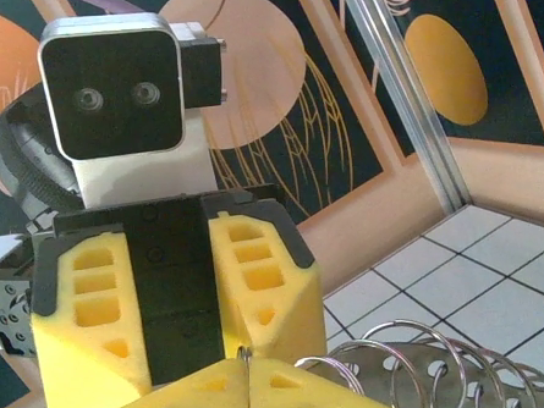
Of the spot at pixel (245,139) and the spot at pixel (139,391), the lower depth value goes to the spot at pixel (139,391).
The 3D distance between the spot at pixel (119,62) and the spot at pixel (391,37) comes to 71 centimeters.
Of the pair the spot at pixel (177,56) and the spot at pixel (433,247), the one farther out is the spot at pixel (433,247).
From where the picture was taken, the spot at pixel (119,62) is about 15 centimeters away.
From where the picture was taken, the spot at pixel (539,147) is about 64 centimeters away.
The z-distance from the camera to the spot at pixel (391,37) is 78 centimeters.
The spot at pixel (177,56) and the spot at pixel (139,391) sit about 11 centimeters from each other.
